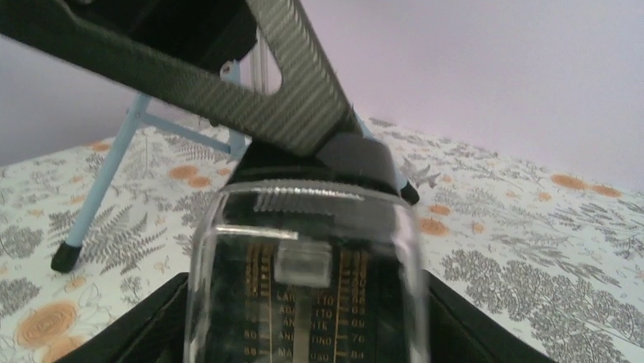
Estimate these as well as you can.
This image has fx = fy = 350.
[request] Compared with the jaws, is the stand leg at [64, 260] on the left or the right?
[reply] left
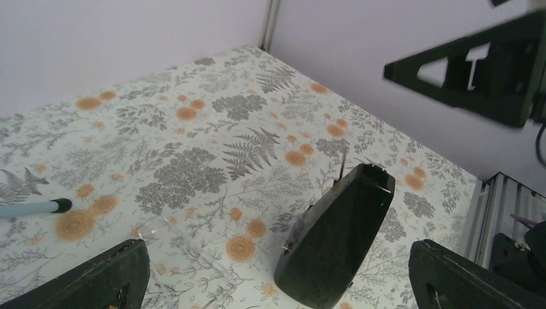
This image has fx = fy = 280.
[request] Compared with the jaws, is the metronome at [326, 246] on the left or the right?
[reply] right
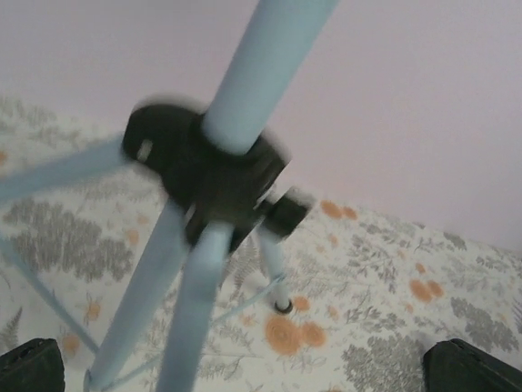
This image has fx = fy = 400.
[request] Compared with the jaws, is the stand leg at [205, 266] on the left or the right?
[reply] left
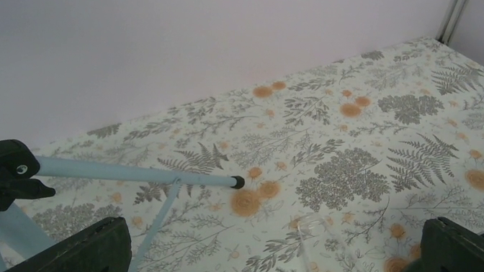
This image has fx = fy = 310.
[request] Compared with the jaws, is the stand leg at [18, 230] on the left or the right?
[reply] left
